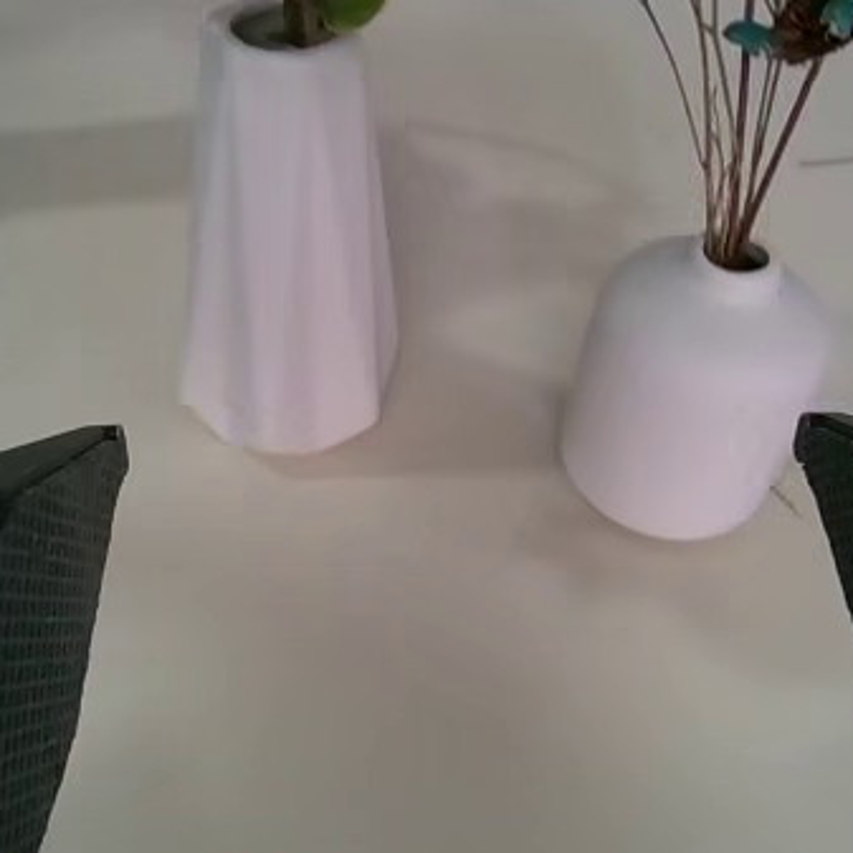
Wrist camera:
<question>in the image, relative to the shorter rounded white vase seen at <704, 358>, is the tall vase seen at <294, 332> left or right?</question>
<answer>left</answer>
<question>In terms of width, is the tall vase seen at <294, 332> larger than 0.1 m? Return a boolean.</question>
<answer>false</answer>
